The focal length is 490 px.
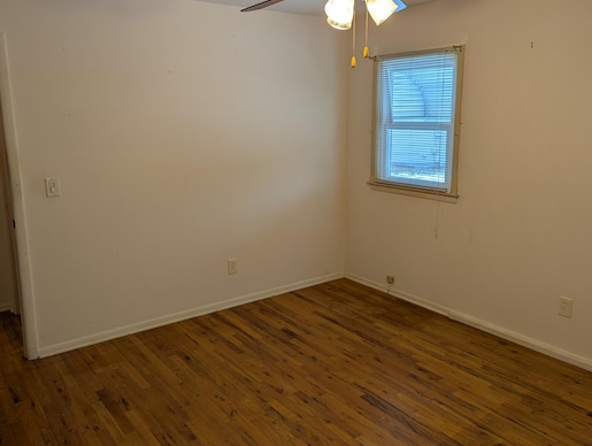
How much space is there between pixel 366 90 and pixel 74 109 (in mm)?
2343

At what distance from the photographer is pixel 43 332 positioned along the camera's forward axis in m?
3.19

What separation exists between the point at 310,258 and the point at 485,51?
223 cm

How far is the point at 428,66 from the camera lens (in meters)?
3.62

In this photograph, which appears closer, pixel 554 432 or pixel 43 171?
pixel 554 432

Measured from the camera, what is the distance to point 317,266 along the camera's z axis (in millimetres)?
4543

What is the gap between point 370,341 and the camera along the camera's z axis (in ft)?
11.1

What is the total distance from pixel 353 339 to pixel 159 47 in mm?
2435

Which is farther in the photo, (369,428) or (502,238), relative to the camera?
(502,238)

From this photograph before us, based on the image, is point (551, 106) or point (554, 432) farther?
point (551, 106)

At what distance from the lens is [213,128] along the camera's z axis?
367 cm

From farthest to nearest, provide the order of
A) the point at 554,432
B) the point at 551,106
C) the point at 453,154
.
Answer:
1. the point at 453,154
2. the point at 551,106
3. the point at 554,432

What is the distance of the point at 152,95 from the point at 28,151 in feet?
2.86

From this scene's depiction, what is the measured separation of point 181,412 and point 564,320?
7.86 feet

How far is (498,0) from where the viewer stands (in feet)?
10.3

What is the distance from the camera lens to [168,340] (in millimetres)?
3425

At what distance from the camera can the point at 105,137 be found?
3.23 m

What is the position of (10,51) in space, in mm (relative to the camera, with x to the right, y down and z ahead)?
(-1677, -1012, 2843)

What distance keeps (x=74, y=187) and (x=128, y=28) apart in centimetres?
111

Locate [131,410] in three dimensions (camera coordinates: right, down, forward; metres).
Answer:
(-0.88, 1.00, 2.61)

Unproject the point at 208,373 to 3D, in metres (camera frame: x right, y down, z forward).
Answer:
(-0.53, 0.92, 2.99)

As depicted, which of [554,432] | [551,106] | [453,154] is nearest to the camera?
[554,432]

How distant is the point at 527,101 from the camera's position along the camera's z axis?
3.09m
